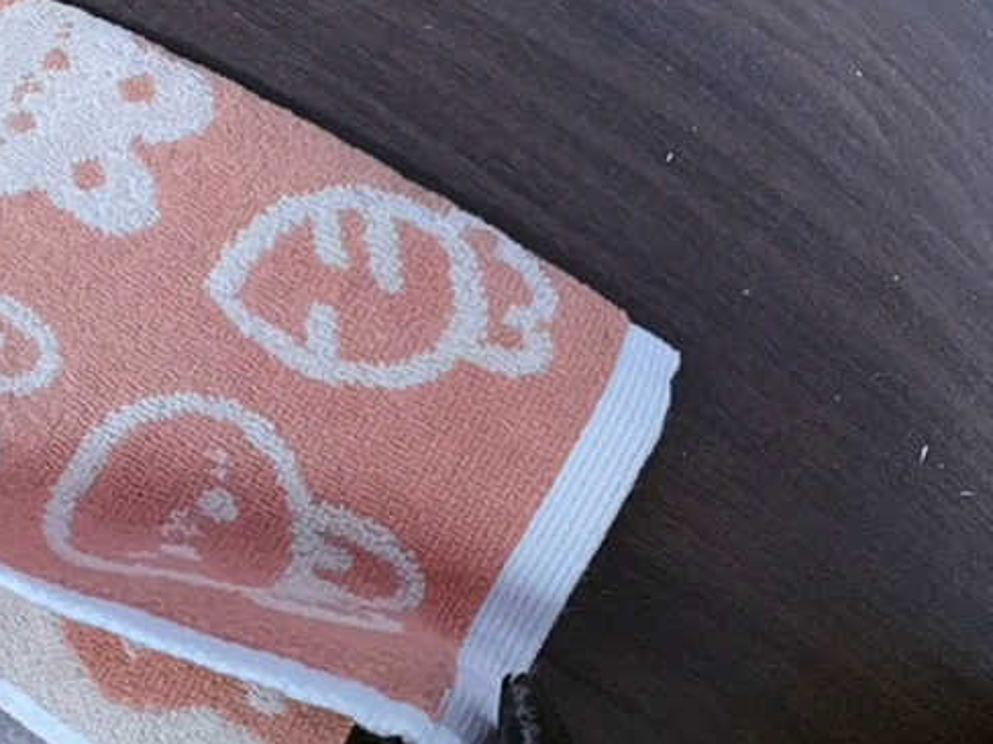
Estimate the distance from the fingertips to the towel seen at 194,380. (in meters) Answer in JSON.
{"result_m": 0.071}
